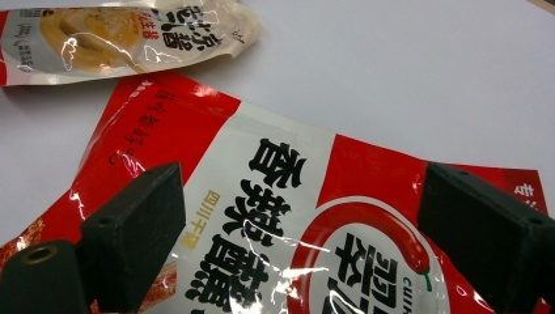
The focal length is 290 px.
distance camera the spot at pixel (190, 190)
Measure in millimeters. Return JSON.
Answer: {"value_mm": 120}
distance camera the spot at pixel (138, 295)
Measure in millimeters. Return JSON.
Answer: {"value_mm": 67}
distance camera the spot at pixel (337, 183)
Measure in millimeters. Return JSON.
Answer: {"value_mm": 145}
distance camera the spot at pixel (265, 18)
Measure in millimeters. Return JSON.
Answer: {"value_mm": 220}
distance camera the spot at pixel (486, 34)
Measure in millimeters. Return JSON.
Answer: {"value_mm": 252}
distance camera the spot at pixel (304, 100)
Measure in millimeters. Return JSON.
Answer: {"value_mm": 178}
